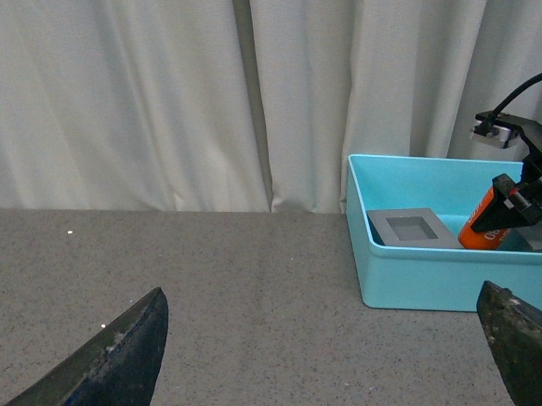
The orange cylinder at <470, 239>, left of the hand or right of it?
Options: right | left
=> right
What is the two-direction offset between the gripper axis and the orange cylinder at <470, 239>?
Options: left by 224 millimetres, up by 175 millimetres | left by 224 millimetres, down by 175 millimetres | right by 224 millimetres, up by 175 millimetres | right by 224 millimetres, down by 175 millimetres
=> right by 224 millimetres, down by 175 millimetres
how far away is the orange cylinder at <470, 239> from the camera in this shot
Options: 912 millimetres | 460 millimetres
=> 460 millimetres
